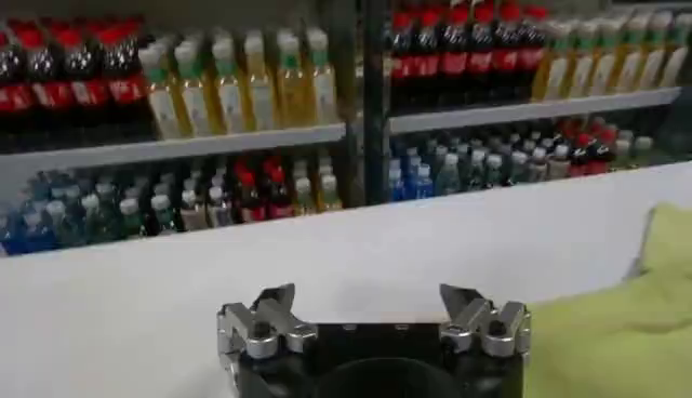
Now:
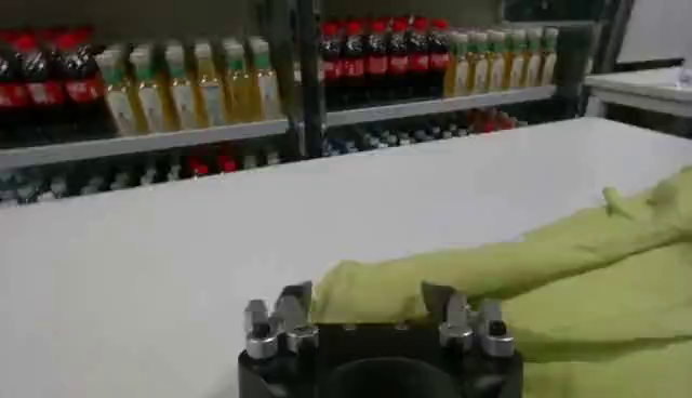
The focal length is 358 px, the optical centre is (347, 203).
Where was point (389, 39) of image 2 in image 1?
[471, 32]
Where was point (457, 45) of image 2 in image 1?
[555, 39]
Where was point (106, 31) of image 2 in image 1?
[158, 21]
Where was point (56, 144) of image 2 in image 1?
[98, 147]
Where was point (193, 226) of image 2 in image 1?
[208, 320]
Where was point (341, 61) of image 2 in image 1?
[411, 57]
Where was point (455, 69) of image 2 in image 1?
[550, 68]
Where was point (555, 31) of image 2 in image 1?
[687, 19]
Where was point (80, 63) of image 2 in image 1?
[123, 60]
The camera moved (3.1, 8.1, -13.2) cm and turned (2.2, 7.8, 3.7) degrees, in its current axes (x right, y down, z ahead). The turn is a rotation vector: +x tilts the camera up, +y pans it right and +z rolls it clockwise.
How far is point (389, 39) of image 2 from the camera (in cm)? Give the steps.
Same point in image 1: (471, 32)
Lens distortion: small
Without the rotation = (471, 32) rotated by (-2.2, -7.8, -3.7) degrees = (407, 48)
Shift in x = 407 - 389 = 18 px
Pixels from centre = 407 - 347 = 60 px
Depth = (focal length * move right - pixels from centre * move ahead) / shift = (358 * 3.1 - 60 * (-13.2)) / 18 = (1109.8 - (-792)) / 18 = 1901.8 / 18 = 105.7 cm
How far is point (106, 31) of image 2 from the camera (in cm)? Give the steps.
Same point in image 1: (158, 21)
Lens distortion: small
Without the rotation = (158, 21) rotated by (-2.2, -7.8, -3.7) degrees = (83, 38)
Shift in x = 83 - 106 = -23 px
Pixels from centre = 83 - 347 = -264 px
Depth = (focal length * move right - pixels from centre * move ahead) / shift = (358 * 3.1 - (-264) * (-13.2)) / (-23) = (1109.8 - 3484.8) / (-23) = -2375 / (-23) = 103.3 cm
